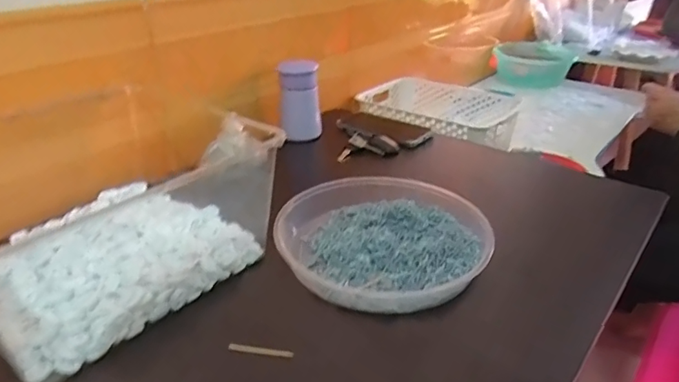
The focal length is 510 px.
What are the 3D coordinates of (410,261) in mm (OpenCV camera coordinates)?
(76, 76, 542)

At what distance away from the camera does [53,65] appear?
60.7 centimetres

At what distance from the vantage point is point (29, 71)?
1.962 ft

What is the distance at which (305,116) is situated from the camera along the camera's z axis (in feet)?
2.825

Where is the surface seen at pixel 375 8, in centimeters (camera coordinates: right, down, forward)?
(7.9, -40.4, 112.0)

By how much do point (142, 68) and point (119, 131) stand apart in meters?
0.090

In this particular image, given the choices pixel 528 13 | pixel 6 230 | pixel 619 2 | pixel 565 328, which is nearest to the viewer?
pixel 565 328

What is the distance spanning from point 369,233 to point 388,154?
0.911 feet

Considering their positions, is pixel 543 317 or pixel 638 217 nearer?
pixel 543 317

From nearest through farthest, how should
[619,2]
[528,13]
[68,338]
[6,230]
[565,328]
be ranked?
1. [68,338]
2. [565,328]
3. [6,230]
4. [528,13]
5. [619,2]

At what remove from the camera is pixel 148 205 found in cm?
60.3

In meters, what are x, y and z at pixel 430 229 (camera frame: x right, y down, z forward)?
(0.107, 0.046, 0.601)

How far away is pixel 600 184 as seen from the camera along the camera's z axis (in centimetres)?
74.4

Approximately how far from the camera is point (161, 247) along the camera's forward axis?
50.9cm

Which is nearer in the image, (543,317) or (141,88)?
(543,317)

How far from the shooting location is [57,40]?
605mm

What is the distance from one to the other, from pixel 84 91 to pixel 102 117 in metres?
0.039

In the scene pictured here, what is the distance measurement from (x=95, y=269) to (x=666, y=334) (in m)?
1.111

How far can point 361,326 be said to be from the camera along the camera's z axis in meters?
0.469

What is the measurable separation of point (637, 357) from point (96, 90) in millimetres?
1486

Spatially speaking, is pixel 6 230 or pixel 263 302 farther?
pixel 6 230

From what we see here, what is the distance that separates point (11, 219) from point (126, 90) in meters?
0.228

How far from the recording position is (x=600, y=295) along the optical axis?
1.849ft
